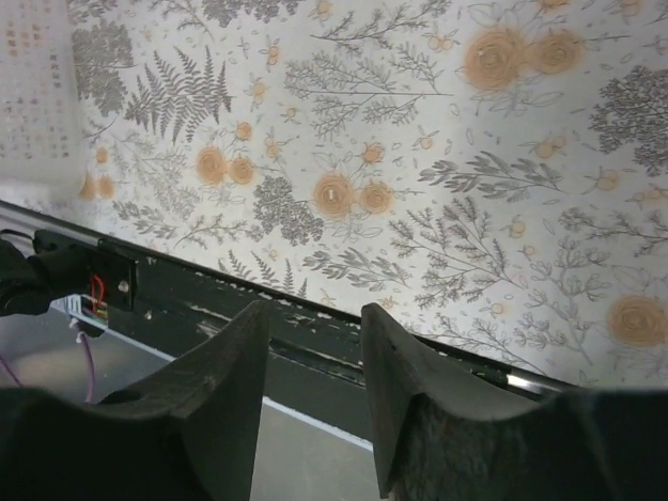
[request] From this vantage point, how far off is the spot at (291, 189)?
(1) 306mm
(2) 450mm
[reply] (2)
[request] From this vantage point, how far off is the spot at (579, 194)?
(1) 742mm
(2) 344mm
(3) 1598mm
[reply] (2)
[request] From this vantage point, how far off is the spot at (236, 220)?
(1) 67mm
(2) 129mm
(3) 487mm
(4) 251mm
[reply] (3)
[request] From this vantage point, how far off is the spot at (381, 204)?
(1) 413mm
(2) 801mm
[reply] (1)
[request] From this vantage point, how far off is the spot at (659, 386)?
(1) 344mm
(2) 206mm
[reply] (1)
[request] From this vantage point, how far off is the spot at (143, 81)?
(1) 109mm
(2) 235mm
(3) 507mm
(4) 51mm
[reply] (3)
